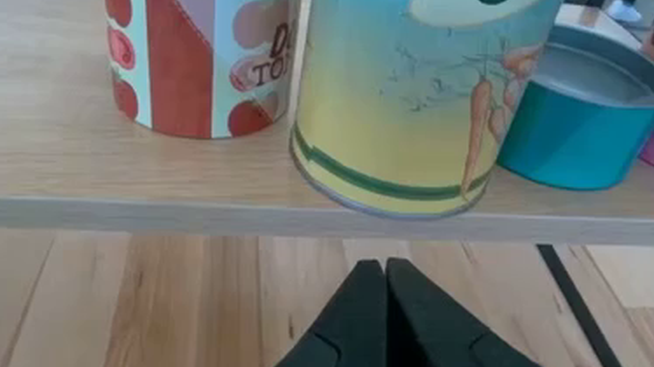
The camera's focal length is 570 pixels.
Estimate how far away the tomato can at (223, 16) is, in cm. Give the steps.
Real span ~ 5.5 cm
Edge pixels: (107, 16), (298, 16)
Span in the image = 298 - 107 = 191 px
Depth = focal length * real span / span in the image = 570 * 5.5 / 191 = 16.4 cm
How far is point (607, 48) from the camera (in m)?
0.209
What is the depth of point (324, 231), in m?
0.171
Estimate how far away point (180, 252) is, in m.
0.342
